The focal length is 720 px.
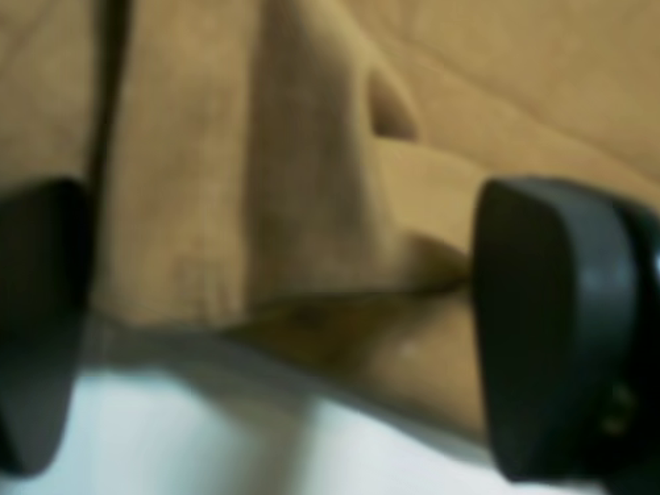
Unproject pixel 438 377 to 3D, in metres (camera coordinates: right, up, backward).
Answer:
(0.022, -0.027, -0.148)

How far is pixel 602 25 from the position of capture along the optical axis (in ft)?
0.685

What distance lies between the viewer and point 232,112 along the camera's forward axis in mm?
118

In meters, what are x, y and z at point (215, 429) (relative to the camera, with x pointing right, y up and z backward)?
(-0.023, -0.037, -0.142)

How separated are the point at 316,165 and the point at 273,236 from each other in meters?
0.014

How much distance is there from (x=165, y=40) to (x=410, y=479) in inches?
4.38

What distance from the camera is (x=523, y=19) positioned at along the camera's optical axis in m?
0.193

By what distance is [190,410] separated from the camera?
0.456ft

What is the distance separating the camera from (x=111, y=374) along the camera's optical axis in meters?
0.131

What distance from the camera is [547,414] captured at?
82 millimetres

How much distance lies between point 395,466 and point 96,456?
6.9 cm

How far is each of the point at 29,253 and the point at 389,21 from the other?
4.36 inches

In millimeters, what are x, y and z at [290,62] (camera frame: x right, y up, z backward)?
(-7, 30, -119)

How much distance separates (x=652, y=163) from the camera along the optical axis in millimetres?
219

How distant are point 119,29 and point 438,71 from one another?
0.083 m

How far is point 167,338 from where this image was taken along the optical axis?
0.447ft

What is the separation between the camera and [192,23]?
11.7 centimetres

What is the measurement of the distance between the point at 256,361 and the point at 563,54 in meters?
0.123
